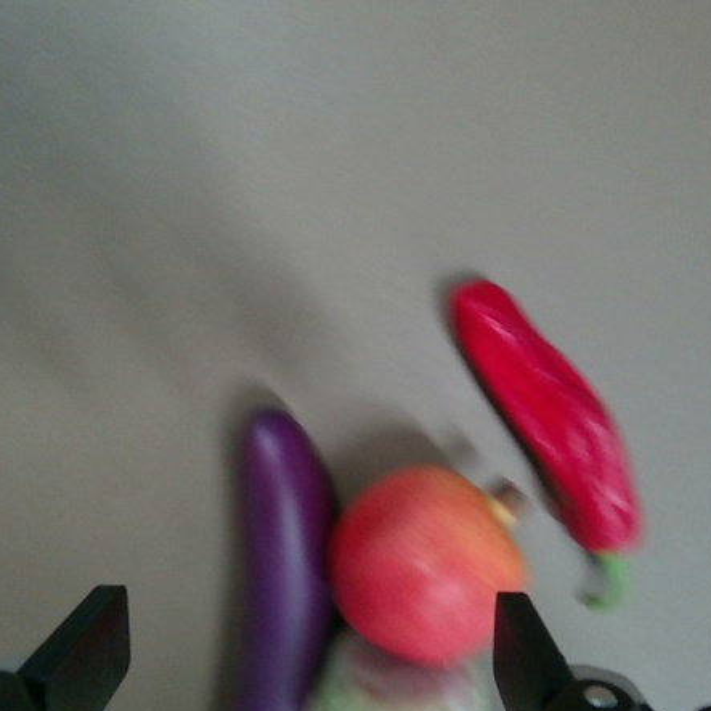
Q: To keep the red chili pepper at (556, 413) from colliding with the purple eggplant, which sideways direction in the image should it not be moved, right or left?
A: Left
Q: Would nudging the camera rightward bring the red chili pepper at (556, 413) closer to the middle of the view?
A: Yes
